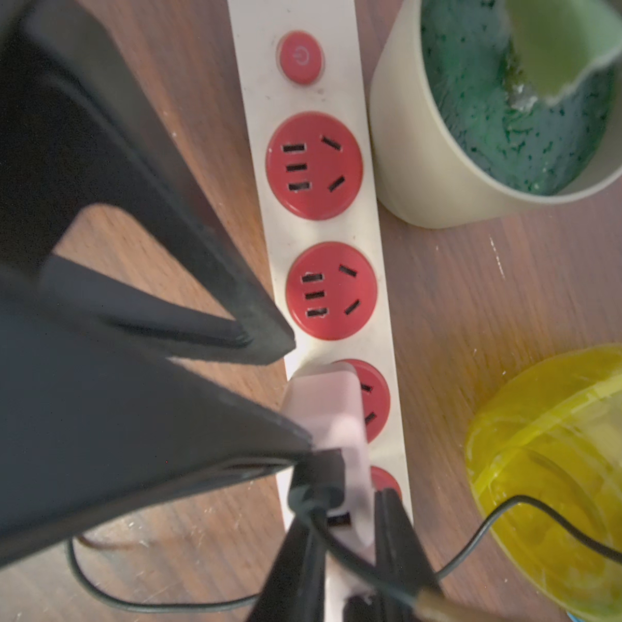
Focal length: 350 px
If a reach ended at the yellow spray bottle @ [605, 485] instead of the black USB plug, which way must the arm go to fix it, left or right?

left

Is it false that the cream power strip is closer to the camera than the black USB plug?

yes

After mirroring the image left-to-right, would the yellow spray bottle @ [605, 485] sit to the left or right of the cream power strip?

left

Switching sharp focus from the black USB plug to the cream power strip, should the focus distance move farther or nearer?

farther

